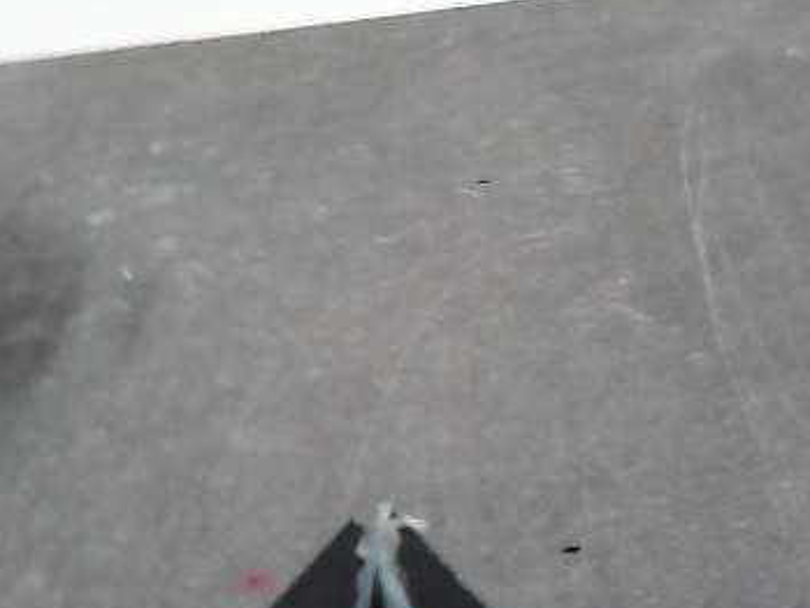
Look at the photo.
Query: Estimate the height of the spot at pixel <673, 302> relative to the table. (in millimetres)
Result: It's 0 mm up.
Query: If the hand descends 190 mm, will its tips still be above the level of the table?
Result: no
